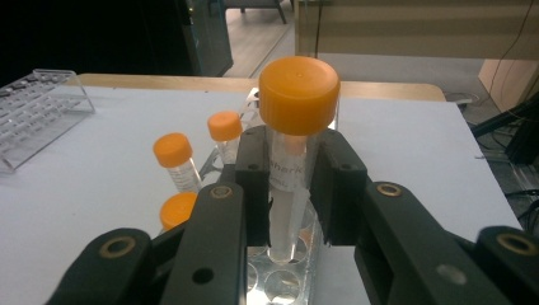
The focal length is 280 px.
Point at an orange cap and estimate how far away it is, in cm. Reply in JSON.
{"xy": [300, 83], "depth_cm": 6.1}
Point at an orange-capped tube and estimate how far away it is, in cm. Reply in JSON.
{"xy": [173, 150], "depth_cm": 15.7}
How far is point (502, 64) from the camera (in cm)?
148.3
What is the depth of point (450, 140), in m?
0.341
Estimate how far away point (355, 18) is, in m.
1.354
